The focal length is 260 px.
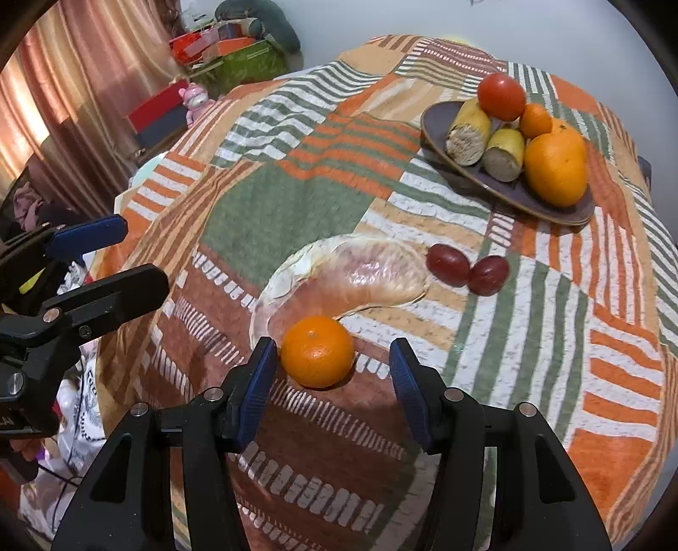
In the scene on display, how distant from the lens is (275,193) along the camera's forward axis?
7.85 inches

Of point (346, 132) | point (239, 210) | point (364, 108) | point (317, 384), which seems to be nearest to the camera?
point (317, 384)

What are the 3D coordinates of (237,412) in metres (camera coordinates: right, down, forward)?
(-0.029, 0.040, 0.069)

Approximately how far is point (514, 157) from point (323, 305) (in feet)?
0.591

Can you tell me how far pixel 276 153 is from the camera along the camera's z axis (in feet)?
0.752

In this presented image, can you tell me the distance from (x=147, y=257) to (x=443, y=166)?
284 millimetres

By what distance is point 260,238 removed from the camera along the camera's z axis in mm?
178

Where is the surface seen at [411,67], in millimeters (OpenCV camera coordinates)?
(140, -373, 328)

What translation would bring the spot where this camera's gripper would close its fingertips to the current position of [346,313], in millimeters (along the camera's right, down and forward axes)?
(7, -19, 11)

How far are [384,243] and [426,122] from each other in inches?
5.75

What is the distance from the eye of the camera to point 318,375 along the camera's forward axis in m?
0.104

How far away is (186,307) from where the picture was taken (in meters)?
0.139

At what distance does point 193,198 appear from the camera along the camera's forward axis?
0.774ft

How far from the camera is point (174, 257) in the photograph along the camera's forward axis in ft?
0.629

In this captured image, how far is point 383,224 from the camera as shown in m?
0.171

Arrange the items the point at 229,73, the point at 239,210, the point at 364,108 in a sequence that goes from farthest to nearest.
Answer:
the point at 229,73 → the point at 364,108 → the point at 239,210

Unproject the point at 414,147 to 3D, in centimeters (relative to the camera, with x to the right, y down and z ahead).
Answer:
(7.6, -12.2, 21.0)

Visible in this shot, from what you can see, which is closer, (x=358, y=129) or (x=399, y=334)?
(x=399, y=334)

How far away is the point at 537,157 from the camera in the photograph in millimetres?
139

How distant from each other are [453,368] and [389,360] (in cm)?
3.5

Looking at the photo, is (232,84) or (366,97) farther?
(232,84)

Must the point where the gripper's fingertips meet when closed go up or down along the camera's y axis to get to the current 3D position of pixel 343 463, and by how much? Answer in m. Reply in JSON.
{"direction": "down", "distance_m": 0.043}

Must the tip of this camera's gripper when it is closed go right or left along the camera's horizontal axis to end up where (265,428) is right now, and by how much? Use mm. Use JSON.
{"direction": "left", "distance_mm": 32}

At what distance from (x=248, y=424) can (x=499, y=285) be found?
5.55 inches

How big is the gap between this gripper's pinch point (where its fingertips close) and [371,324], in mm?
25

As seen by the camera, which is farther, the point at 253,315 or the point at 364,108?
the point at 364,108

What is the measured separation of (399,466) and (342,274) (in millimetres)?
100
